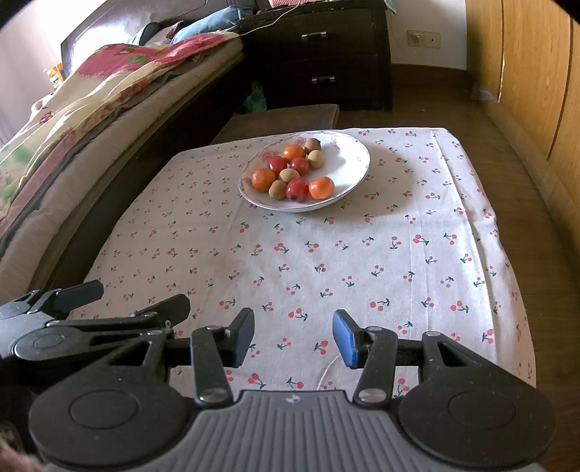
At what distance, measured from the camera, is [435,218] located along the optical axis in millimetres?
290

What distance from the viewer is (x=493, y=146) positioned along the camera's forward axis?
29.47 inches

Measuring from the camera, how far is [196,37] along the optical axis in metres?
0.686

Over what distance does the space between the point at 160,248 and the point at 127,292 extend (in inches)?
3.33

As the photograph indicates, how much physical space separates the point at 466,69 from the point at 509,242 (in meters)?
1.093

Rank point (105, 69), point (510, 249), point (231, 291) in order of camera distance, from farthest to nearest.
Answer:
point (105, 69), point (510, 249), point (231, 291)

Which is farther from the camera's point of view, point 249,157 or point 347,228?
point 249,157

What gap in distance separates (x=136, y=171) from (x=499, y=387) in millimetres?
627

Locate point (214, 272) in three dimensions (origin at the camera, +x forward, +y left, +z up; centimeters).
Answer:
(32.3, 9.6, -2.5)

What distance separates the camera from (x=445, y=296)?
235 mm

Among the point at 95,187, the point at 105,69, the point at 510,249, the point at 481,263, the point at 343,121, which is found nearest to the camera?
the point at 481,263

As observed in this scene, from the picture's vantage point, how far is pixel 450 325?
0.711 feet

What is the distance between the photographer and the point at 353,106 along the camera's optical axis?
1008 mm

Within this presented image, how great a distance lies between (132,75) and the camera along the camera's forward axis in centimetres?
47.1

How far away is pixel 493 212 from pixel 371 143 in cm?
22.7

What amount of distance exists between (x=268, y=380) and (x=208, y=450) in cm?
20.9

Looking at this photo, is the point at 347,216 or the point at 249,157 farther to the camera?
the point at 249,157

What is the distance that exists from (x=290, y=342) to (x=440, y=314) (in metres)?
0.148

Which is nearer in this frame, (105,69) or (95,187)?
(95,187)

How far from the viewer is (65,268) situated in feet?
1.117

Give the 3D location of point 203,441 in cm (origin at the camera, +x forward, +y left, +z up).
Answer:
(4.1, 1.7, -3.6)

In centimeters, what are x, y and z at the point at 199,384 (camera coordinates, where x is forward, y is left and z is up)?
(6.0, 2.4, -3.4)

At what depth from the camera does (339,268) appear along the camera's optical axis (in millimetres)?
287
